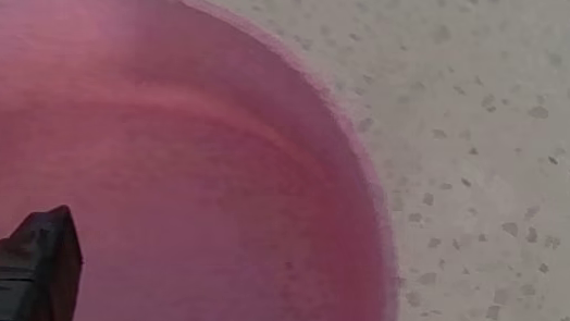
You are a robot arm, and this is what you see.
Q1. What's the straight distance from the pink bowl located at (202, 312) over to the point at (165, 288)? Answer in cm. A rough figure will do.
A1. 1 centimetre

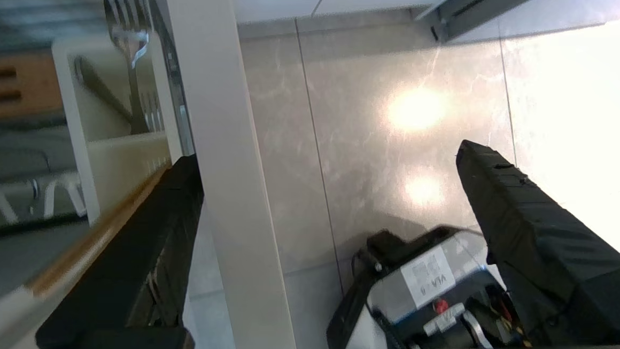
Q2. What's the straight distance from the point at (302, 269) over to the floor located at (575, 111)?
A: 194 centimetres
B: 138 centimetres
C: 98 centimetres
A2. C

